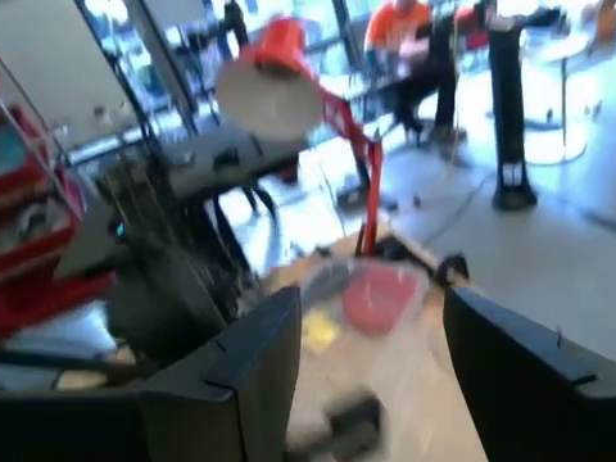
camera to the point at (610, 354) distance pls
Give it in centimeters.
138.0 cm
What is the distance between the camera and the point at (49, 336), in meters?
2.245 m
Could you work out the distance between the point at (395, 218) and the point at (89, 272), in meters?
1.809 m
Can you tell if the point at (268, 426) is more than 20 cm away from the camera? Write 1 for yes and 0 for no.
0
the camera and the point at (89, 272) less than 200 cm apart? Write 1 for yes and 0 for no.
1
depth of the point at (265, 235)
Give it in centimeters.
288.0 cm
